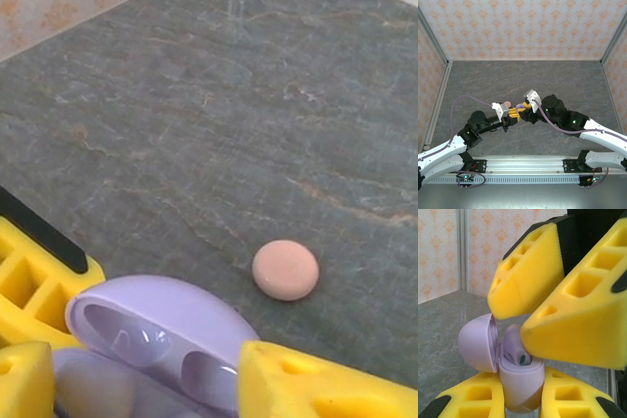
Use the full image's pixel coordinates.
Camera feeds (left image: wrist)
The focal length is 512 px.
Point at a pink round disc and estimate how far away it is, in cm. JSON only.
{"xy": [286, 269], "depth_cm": 38.8}
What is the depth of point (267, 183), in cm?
47.0
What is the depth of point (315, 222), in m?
0.436
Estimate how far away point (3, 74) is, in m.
0.622
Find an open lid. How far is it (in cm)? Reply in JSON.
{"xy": [160, 319], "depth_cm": 9.7}
